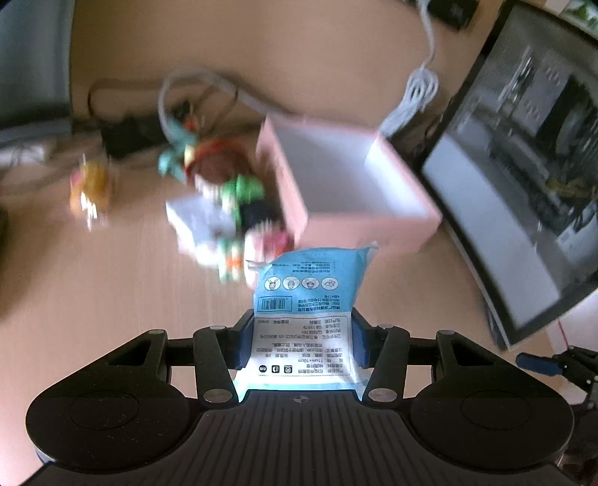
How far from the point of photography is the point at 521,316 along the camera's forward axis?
28.1cm

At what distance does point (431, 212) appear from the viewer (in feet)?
1.127

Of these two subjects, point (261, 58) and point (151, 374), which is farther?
point (261, 58)

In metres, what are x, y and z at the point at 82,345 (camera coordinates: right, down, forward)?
(-0.183, 0.081, 0.176)

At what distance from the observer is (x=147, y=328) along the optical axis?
0.207 metres

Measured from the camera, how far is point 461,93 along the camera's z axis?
1.211ft

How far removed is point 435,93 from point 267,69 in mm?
286

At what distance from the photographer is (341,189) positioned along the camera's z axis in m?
0.385

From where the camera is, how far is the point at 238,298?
251mm

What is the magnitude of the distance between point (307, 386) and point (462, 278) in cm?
35.0

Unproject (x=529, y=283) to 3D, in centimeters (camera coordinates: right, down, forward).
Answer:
(30.4, 4.5, 28.2)

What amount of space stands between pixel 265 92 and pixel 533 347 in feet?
1.940

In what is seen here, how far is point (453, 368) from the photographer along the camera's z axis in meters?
0.067

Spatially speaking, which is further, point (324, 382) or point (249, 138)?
point (249, 138)

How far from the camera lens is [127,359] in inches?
2.90

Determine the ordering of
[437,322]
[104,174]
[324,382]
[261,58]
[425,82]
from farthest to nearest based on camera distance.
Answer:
[425,82], [261,58], [437,322], [104,174], [324,382]

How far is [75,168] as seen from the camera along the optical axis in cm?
27.9

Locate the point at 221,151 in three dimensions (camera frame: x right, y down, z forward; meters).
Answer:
(-0.089, -0.111, 0.299)

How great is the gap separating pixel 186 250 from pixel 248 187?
0.089 m

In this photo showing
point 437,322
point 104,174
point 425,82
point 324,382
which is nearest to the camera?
point 324,382

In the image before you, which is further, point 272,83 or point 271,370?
point 272,83

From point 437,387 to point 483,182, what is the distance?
1.380ft

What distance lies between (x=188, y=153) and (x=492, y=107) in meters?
0.451
